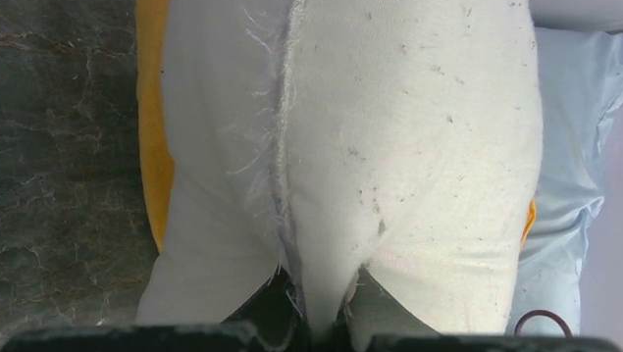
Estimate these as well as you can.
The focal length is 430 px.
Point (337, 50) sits 11 cm from the camera.
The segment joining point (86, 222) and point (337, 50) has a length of 27 cm.
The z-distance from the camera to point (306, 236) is 11 cm.
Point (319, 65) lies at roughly 11 cm from the camera.
